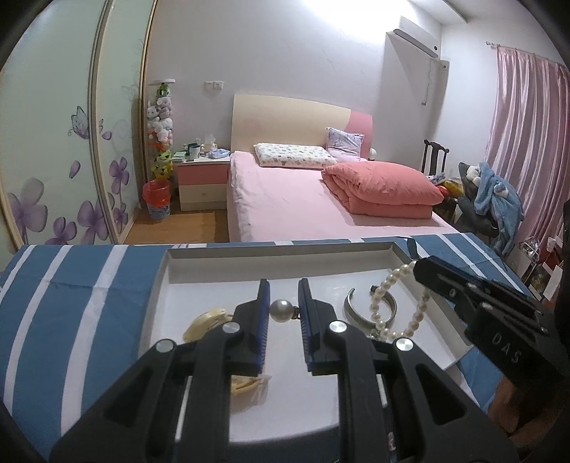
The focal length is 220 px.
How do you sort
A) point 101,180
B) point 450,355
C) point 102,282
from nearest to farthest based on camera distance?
point 450,355 → point 102,282 → point 101,180

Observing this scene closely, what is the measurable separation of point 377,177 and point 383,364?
1206 mm

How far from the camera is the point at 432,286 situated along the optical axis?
0.12 m

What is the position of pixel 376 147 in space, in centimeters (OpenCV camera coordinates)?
(109.1, -100.5, 229.9)

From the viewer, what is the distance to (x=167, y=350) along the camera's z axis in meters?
0.06

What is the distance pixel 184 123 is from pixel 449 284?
2.15 meters

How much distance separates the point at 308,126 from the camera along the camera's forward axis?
1.94 metres

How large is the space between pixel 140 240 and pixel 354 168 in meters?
1.57

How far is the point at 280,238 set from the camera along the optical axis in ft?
2.94

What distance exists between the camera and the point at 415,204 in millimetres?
1165

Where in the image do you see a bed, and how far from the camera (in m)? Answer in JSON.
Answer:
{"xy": [285, 199], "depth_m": 1.197}

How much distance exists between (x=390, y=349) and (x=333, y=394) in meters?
0.13

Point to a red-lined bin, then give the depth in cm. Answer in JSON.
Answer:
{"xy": [157, 197], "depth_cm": 154.3}

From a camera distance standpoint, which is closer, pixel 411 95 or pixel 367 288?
pixel 367 288

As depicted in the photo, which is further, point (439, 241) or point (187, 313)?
point (439, 241)

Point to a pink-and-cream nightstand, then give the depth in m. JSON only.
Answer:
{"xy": [203, 185], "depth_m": 1.727}

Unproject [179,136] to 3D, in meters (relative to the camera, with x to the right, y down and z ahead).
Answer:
(-0.981, -0.892, 1.739)

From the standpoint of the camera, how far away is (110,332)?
0.16 metres

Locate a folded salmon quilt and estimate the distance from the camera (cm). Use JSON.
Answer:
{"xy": [385, 188], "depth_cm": 107.9}

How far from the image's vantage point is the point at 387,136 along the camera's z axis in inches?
88.59

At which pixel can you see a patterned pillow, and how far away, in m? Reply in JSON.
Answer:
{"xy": [292, 155], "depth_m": 1.678}

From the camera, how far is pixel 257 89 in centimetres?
169.9
